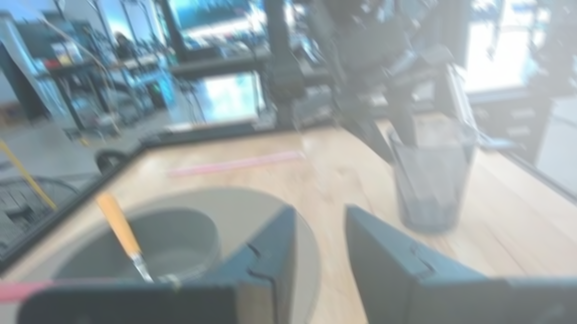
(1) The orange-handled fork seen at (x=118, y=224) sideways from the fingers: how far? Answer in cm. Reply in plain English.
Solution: Should be 20.8 centimetres to the left.
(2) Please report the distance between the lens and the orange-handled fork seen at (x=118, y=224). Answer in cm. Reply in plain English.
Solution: Looks like 33.2 centimetres.
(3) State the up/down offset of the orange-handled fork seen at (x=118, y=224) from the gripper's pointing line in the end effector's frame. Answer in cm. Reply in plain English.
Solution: Moving 12.0 centimetres down aligns it.
